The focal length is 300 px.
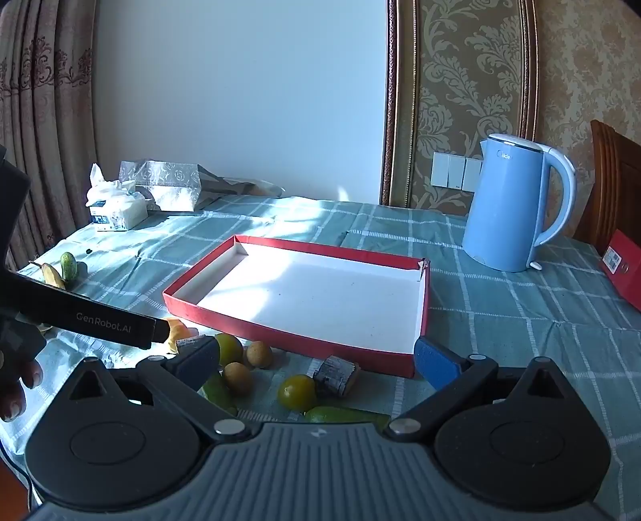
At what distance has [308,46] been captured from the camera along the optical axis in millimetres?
679

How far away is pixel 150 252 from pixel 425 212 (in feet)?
2.032

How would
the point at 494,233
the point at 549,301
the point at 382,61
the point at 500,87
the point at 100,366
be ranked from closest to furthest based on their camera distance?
the point at 100,366, the point at 549,301, the point at 494,233, the point at 500,87, the point at 382,61

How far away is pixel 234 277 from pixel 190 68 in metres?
0.831

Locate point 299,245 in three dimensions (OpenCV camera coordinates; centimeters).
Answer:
(-2.8, -3.3, 46.8)

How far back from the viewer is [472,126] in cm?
62.8

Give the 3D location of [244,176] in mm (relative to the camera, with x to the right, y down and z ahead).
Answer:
(-235, -289, 914)

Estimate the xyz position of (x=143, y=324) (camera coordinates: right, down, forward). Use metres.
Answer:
(-0.100, 0.033, 0.150)

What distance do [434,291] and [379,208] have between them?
35.6cm

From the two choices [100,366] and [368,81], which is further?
[368,81]

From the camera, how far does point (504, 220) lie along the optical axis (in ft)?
1.441

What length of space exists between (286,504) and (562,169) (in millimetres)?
540

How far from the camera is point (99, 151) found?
103.2 cm

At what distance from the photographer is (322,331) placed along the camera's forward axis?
0.343 meters

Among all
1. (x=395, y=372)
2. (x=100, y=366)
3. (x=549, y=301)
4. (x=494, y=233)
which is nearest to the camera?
(x=100, y=366)

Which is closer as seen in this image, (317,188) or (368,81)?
(368,81)

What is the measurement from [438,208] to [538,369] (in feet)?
2.478

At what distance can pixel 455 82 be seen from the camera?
0.585 meters

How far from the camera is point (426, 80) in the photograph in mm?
603

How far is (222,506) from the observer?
0.034 metres

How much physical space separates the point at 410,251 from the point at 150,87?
1.078 meters

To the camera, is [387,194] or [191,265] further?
[387,194]

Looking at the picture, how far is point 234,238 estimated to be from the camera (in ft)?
1.615
